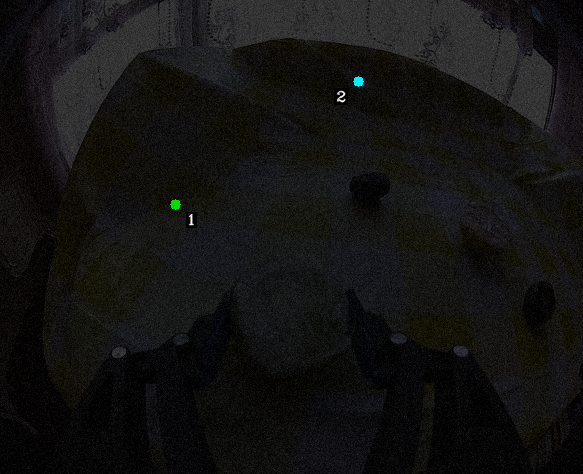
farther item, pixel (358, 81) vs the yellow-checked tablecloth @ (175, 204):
pixel (358, 81)
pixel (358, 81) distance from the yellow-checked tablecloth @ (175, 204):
42.2 cm
